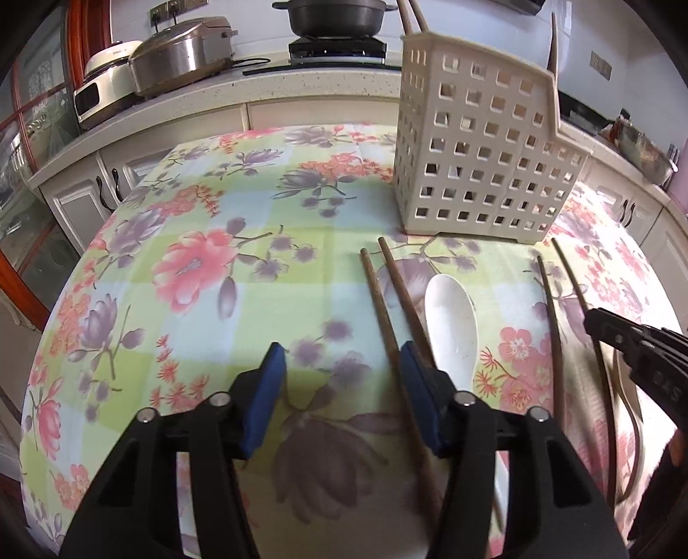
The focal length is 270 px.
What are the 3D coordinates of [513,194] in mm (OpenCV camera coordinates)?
(127, -66, 161)

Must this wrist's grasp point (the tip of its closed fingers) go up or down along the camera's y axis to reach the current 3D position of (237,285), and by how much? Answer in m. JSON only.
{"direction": "up", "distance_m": 0.033}

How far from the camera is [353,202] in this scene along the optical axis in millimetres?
229

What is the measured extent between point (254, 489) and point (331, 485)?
0.037 m

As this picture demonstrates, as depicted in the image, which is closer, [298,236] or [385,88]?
[298,236]

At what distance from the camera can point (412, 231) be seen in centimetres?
20.0

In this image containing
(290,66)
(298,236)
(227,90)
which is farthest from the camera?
(290,66)

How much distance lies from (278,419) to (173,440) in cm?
6.3

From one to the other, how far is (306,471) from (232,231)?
7.23 inches

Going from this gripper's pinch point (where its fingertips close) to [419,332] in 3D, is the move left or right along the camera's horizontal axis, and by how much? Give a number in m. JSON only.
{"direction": "right", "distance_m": 0.044}

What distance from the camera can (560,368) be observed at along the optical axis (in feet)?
0.412

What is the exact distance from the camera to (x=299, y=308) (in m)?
0.158

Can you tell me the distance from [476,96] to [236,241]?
7.78 inches

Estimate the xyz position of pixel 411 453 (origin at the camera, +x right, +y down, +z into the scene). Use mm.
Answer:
(33, 82, 106)

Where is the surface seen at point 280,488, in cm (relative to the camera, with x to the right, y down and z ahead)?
(-2.9, 9.6, 9.5)

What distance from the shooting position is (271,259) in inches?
7.26

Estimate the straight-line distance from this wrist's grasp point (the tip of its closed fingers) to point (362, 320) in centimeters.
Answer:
2.9

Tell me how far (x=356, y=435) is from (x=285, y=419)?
0.036 metres

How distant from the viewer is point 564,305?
0.523 ft

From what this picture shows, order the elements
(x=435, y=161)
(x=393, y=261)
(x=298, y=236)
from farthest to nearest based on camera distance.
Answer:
(x=298, y=236) → (x=393, y=261) → (x=435, y=161)

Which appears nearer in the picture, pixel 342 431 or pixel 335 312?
pixel 342 431

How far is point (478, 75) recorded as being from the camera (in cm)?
9.9

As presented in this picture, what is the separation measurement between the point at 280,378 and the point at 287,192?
18.6 centimetres

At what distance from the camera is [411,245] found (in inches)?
7.65

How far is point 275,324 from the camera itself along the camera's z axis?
5.97 inches

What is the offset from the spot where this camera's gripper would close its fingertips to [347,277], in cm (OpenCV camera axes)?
(0.3, -3.9, 4.4)

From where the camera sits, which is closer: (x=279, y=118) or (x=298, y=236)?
(x=298, y=236)
